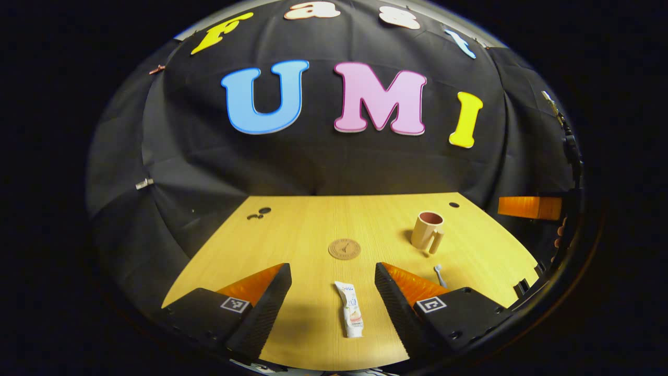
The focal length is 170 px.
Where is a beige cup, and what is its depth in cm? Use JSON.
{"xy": [427, 232], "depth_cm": 38.6}
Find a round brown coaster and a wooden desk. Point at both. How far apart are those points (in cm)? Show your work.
Round brown coaster: at (344, 248), depth ≈ 43.8 cm
Wooden desk: at (313, 224), depth ≈ 54.7 cm
Gap in the image plane ≈ 11.2 cm
Depth gap = 54.7 - 43.8 = 10.9 cm
Total distance = sqrt(gap in the image plane^2 + depth gap^2) = sqrt(11.2^2 + 10.9^2) = 15.6 cm
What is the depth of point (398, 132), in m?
0.557
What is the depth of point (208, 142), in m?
0.519
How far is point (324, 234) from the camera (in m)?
0.501
